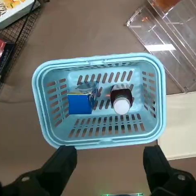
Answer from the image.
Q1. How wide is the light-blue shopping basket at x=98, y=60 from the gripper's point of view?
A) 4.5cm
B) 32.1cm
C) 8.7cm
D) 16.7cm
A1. B)

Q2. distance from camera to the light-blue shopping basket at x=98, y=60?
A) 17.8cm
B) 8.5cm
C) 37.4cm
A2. C)

